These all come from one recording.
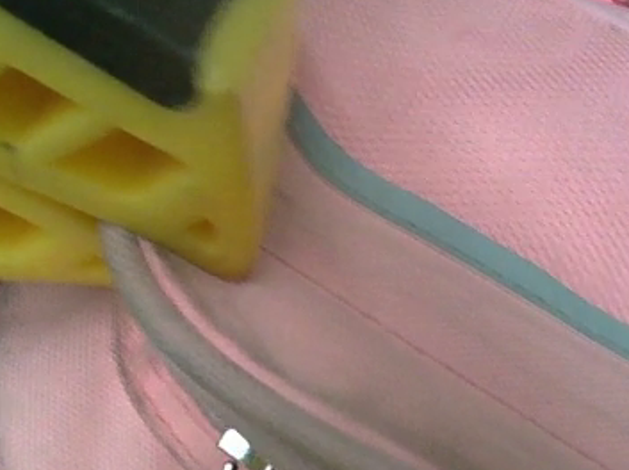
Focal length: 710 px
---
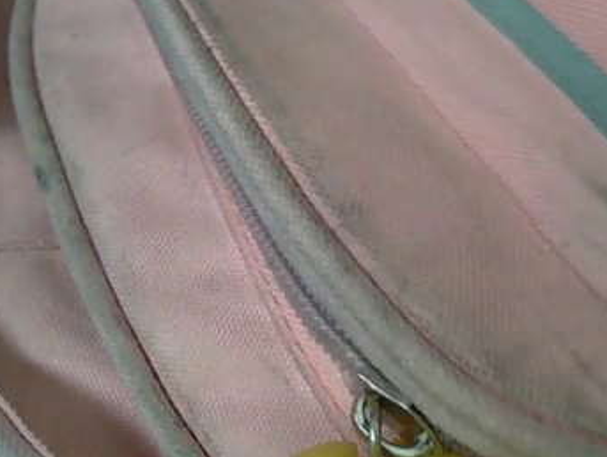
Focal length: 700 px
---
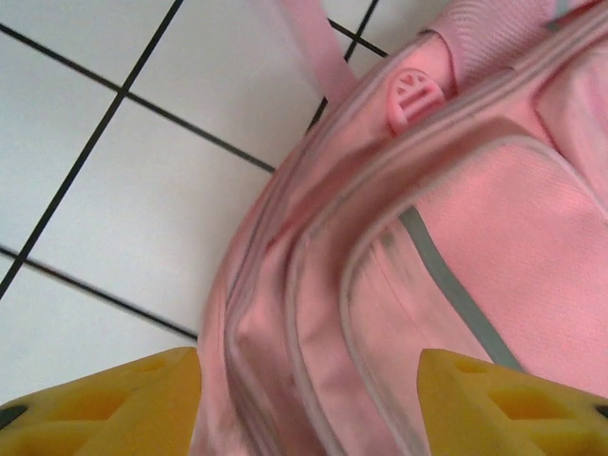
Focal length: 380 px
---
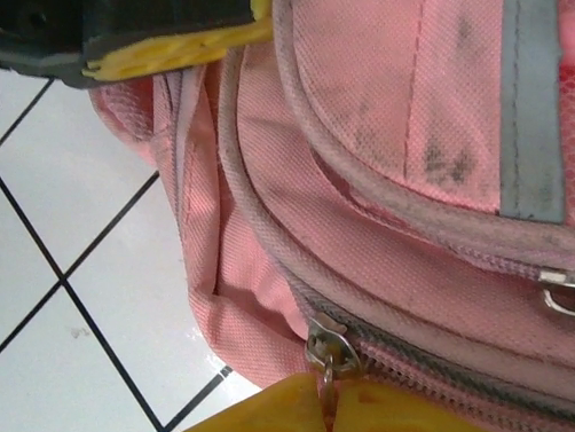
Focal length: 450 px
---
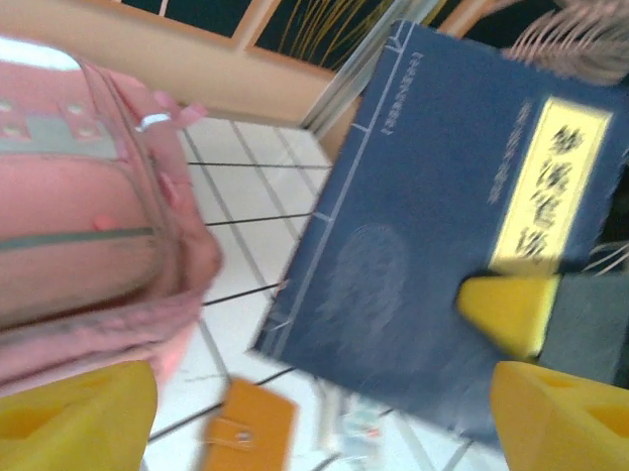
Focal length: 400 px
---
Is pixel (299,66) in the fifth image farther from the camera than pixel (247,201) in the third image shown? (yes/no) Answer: Yes.
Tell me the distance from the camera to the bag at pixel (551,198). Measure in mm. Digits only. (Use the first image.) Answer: 119
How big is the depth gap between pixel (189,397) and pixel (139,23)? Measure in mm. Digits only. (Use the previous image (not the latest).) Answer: 116
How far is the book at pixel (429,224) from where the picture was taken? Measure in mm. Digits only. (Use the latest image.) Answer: 187
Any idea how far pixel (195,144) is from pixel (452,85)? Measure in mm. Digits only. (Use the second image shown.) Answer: 52
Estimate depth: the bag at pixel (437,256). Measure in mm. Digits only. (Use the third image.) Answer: 177
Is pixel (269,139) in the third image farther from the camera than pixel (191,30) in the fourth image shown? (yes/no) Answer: Yes.
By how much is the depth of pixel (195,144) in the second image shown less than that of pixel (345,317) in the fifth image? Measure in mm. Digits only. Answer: 37
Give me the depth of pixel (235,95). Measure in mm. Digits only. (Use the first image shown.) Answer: 64
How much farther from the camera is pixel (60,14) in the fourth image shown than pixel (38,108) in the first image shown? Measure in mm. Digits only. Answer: 28
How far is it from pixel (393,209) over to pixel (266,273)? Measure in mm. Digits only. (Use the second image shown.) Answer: 25
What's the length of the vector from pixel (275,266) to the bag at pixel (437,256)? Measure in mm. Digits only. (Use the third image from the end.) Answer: 76
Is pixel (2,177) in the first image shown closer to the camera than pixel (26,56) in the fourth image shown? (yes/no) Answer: Yes.
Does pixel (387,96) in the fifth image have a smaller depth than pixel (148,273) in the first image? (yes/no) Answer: No.
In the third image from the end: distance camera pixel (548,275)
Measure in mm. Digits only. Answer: 187
